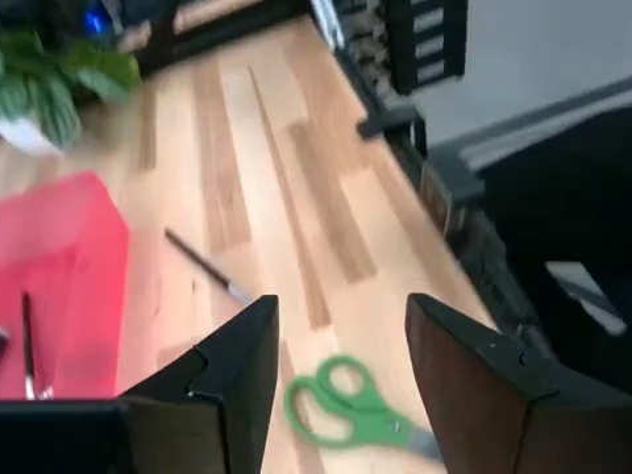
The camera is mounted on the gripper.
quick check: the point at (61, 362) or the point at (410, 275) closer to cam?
point at (61, 362)
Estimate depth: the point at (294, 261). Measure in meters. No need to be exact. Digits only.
0.35
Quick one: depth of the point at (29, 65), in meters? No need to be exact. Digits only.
0.45
